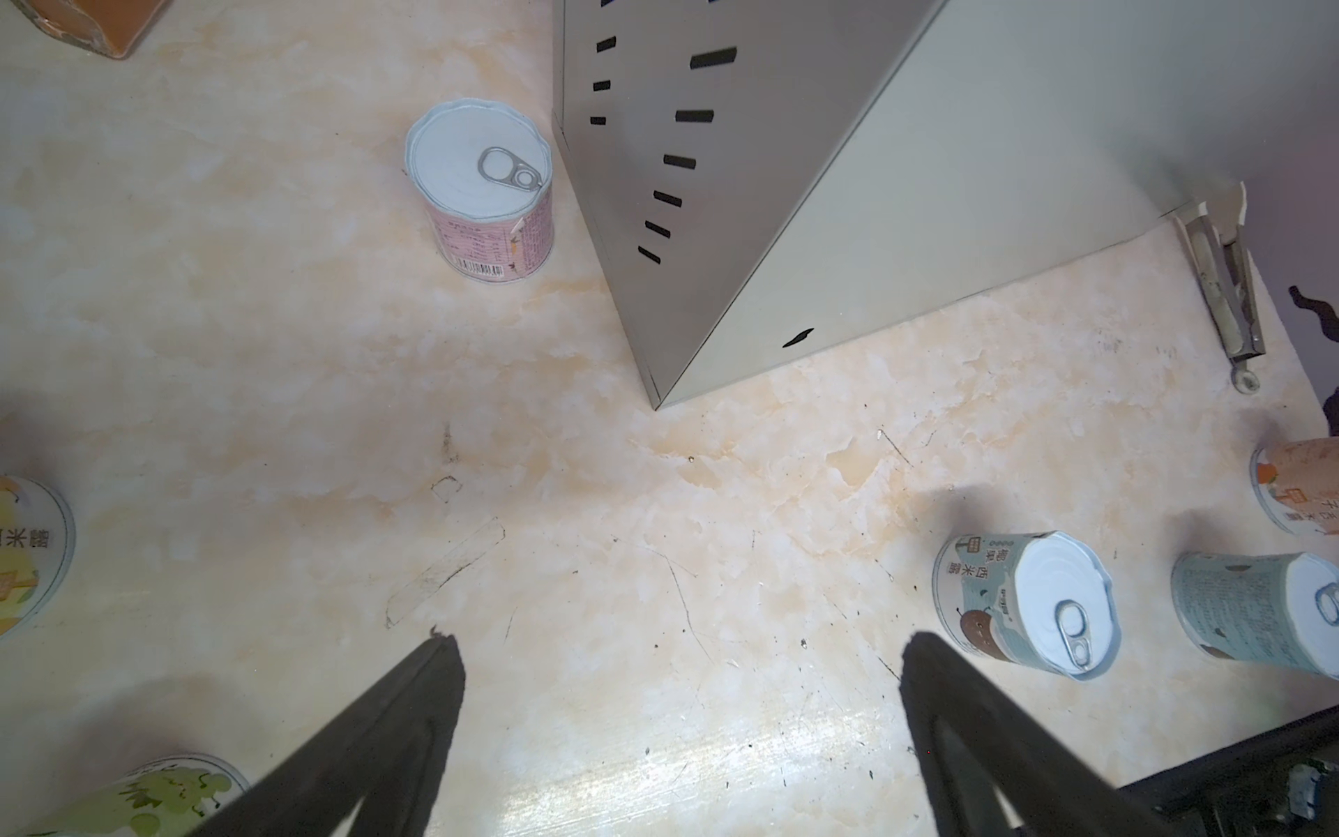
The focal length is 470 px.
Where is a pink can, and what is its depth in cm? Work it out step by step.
Location: (476, 152)
Opposite edges: (420, 191), (550, 190)
Size in pixels = sqrt((550 - 420)^2 + (191 - 190)^2) = 130 px
Physical size ≈ 6.6 cm
Distance from the camera = focal length * physical size / size in pixels = 470 * 6.6 / 130 = 23.9 cm
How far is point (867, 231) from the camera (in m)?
0.159
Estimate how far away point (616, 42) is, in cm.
19.9
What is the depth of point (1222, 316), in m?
0.462
